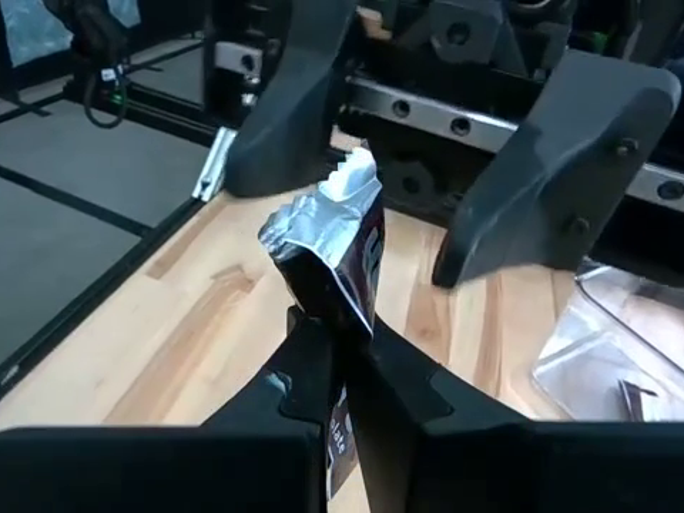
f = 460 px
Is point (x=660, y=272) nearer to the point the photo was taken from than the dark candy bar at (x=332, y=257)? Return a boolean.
False
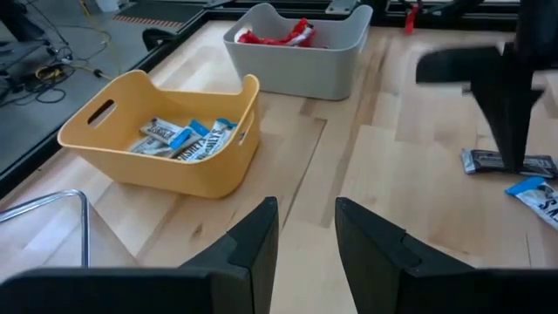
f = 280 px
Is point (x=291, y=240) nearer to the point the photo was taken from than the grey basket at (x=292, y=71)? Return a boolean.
True
